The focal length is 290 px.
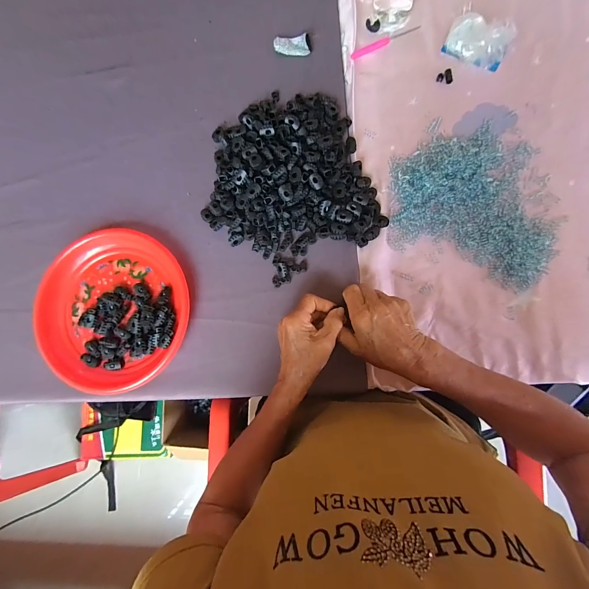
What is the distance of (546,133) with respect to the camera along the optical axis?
40.8cm

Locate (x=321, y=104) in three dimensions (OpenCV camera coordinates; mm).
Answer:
(40, -278, 427)

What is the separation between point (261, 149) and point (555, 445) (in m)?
0.479

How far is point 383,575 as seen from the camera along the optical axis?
0.545ft

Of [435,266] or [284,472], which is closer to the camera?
[284,472]

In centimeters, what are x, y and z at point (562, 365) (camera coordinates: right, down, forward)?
(34.3, 9.0, 37.4)

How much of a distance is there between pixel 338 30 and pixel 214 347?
51.9cm

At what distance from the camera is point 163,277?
43.1cm

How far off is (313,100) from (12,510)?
1.337 metres

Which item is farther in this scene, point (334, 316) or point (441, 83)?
point (441, 83)

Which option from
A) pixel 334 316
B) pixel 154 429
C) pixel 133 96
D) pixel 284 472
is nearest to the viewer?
pixel 284 472

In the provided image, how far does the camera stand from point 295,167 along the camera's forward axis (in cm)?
39.5

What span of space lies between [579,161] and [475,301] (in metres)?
0.238

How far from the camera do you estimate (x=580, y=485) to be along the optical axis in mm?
272

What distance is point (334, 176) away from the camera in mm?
406

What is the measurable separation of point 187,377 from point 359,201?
1.128 feet

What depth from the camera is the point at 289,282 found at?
1.345ft

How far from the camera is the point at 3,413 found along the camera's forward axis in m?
1.089

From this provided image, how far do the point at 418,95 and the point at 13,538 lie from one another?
1514mm

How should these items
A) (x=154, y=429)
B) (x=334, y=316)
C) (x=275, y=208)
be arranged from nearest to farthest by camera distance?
(x=334, y=316) → (x=275, y=208) → (x=154, y=429)

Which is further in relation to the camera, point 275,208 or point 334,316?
point 275,208

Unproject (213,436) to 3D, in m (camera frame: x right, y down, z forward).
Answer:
(-0.119, 0.208, 0.430)

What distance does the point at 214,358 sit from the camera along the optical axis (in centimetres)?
41.0
